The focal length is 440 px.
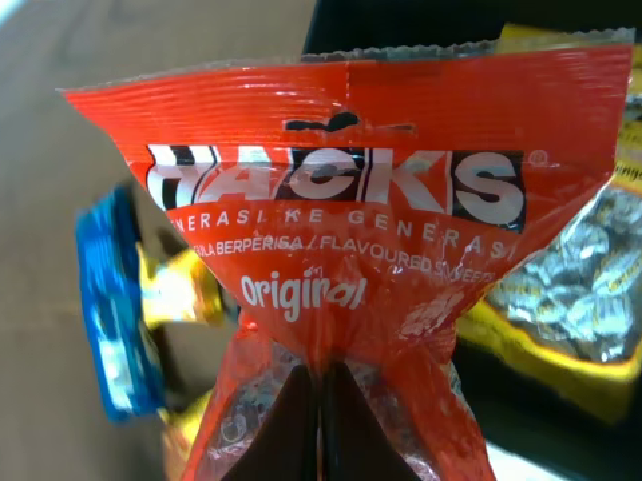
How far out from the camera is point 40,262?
0.416m

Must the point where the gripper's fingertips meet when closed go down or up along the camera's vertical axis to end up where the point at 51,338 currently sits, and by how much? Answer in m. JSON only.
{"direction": "down", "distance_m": 0.058}

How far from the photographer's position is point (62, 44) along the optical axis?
16.40 inches

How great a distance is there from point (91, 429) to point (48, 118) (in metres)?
0.297

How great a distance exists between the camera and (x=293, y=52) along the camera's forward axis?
29.6 centimetres

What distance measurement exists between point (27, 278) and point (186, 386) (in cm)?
22.6

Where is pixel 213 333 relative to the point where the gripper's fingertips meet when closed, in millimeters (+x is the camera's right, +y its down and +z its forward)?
(-78, 33, 221)

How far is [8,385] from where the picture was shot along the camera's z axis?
0.431 m

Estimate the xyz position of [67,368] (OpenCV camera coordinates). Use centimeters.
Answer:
(-23.0, 11.6, 39.0)

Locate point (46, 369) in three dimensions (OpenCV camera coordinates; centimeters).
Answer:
(-25.9, 12.2, 40.4)

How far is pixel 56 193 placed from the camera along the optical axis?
0.409m

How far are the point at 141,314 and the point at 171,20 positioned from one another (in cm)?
23.7

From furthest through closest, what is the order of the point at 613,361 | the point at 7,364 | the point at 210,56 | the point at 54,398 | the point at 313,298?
the point at 7,364 → the point at 54,398 → the point at 210,56 → the point at 613,361 → the point at 313,298

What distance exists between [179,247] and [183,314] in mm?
61

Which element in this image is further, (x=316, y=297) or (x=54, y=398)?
(x=54, y=398)

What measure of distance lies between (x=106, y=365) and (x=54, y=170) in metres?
0.216

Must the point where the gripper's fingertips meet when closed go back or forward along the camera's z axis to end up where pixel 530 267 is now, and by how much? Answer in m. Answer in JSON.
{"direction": "forward", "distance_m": 0.100}

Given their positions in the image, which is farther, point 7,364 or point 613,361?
point 7,364

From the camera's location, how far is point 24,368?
0.421 m

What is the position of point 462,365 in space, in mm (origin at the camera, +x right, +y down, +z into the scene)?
(71, 63, 218)

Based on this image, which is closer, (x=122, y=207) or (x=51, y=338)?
(x=122, y=207)

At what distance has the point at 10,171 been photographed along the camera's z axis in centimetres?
44.8

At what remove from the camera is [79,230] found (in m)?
0.341

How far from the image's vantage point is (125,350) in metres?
0.307

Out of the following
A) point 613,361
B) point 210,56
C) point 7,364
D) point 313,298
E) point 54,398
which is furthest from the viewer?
point 7,364

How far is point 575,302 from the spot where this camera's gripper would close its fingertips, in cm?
14.4
